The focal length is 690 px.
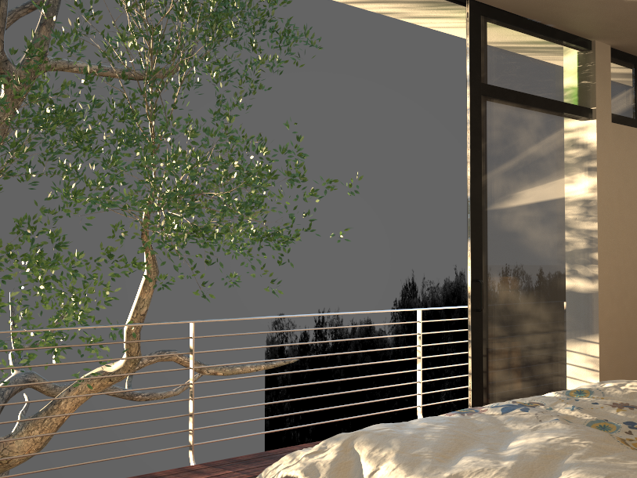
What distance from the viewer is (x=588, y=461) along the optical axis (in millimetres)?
1590

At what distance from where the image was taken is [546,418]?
205 cm

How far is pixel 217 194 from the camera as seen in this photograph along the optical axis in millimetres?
7176

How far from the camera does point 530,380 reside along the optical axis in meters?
3.79

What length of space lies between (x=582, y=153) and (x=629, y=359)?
1359 millimetres

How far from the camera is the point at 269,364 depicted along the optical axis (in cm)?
1145

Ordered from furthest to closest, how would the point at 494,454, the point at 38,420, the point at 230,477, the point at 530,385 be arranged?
the point at 38,420 > the point at 530,385 > the point at 230,477 > the point at 494,454

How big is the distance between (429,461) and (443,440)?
0.15 meters

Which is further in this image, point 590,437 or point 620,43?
point 620,43

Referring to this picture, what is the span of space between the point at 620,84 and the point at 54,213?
5.79 metres

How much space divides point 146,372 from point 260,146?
3838 mm

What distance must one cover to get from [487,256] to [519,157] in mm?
618

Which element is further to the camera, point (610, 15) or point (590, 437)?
point (610, 15)

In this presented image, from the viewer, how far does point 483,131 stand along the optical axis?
12.0ft

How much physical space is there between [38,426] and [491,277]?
800 cm

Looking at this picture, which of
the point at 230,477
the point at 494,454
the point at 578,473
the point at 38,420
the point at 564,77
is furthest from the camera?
the point at 38,420

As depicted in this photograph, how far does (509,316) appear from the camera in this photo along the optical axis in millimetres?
3717

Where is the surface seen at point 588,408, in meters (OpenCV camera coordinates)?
(0.90, 0.57, 2.25)

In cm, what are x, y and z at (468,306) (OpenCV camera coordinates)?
(79, 35, 356)

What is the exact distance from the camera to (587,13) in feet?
11.9

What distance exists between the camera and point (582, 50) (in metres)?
4.16

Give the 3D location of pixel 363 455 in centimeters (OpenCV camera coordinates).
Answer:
(12, 59, 187)

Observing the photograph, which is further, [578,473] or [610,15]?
[610,15]
